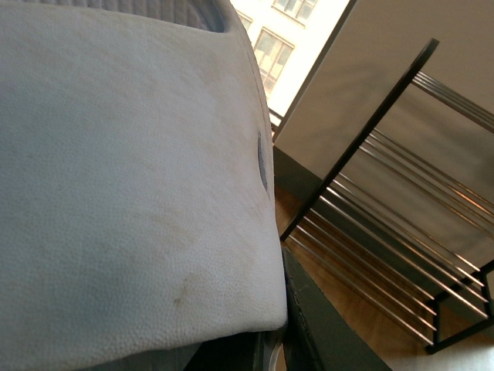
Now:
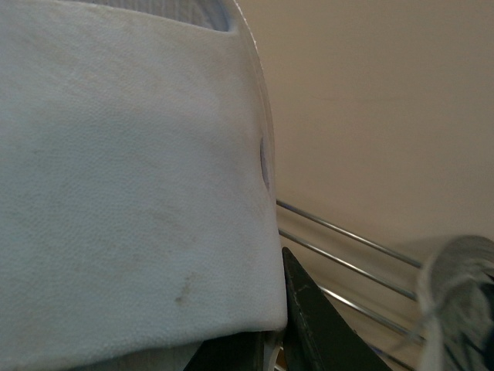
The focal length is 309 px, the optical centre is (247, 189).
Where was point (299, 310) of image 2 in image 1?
on the gripper
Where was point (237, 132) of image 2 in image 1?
moved
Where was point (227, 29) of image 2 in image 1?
moved
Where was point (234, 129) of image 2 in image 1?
moved
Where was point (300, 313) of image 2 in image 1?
on the gripper
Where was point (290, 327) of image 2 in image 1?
on the gripper
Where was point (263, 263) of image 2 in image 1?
moved
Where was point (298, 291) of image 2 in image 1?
on the gripper
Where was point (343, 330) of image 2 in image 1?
on the gripper
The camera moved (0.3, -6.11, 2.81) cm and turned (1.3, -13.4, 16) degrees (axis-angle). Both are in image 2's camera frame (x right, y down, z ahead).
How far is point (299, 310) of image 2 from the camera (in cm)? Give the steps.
In image 1: it moves with the camera, so can't triangulate
Depth ≈ 6.8 cm
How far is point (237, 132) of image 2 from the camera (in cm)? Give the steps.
In image 1: it moved, so can't triangulate
Depth ≈ 8.0 cm
